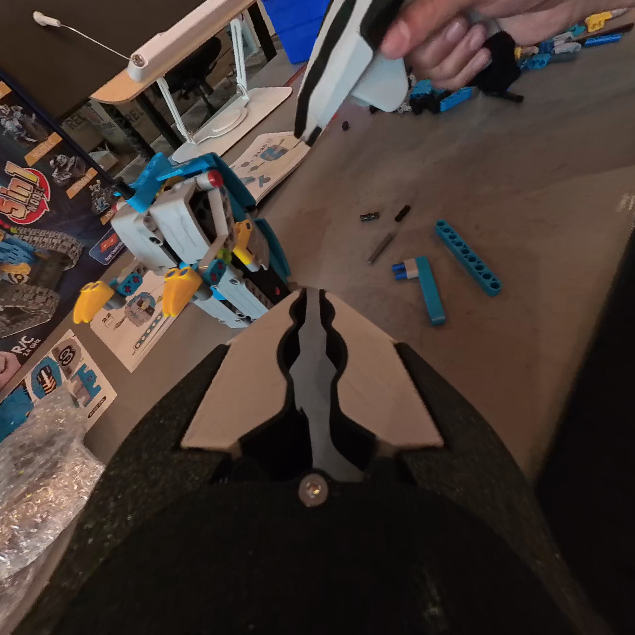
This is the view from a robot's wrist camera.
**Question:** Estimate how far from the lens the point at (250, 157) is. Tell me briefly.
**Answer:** The point at (250, 157) appears at a camera distance of 384 mm.

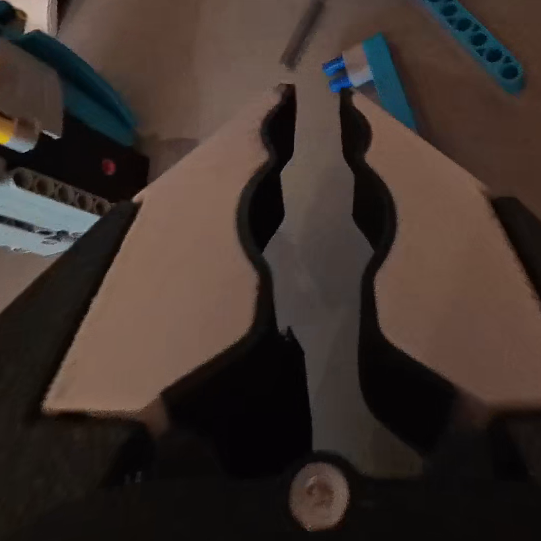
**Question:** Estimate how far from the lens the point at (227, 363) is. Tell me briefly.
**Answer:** The point at (227, 363) appears at a camera distance of 73 mm.

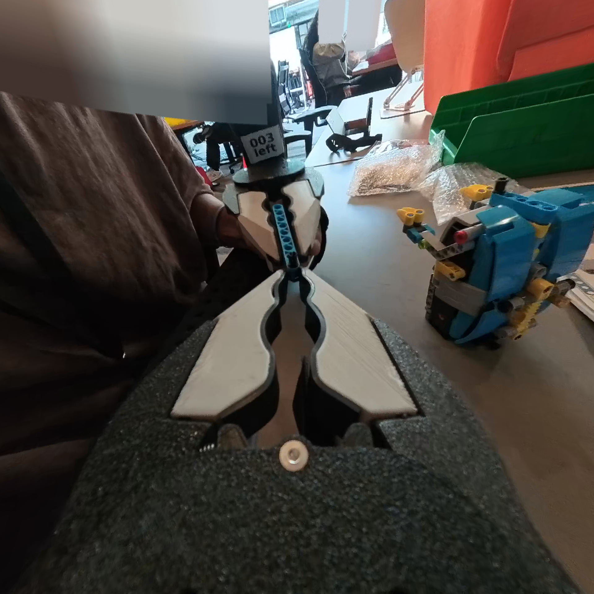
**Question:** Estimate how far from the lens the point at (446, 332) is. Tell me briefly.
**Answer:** The point at (446, 332) appears at a camera distance of 220 mm.

